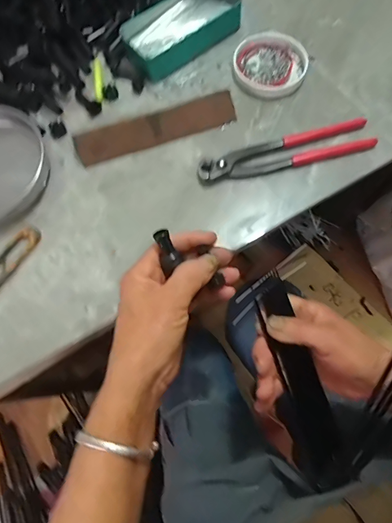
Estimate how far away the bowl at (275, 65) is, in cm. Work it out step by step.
Edges: (232, 65), (308, 65)
Real size ≈ 9.3 cm
Apparent size = 308 − 232 = 76 px
Focal length ≈ 360 px
Distance from the camera = focal length × real size / apparent size = 360 × 9.3 / 76 = 44.1 cm
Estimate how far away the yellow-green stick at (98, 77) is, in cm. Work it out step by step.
Edges: (96, 57), (100, 103)
Real size ≈ 5.5 cm
Apparent size = √((100 − 96)² + (103 − 57)²) = 46 px
Distance from the camera = focal length × real size / apparent size = 360 × 5.5 / 46 = 43.0 cm
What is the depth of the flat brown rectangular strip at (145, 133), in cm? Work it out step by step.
Edges: (75, 152), (233, 104)
Real size ≈ 18.2 cm
Apparent size = √((233 − 75)² + (152 − 104)²) = 165 px
Distance from the camera = focal length × real size / apparent size = 360 × 18.2 / 165 = 39.7 cm
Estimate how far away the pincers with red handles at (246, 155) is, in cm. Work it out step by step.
Edges: (198, 181), (375, 139)
Real size ≈ 19.8 cm
Apparent size = √((375 − 198)² + (181 − 139)²) = 182 px
Distance from the camera = focal length × real size / apparent size = 360 × 19.8 / 182 = 39.2 cm
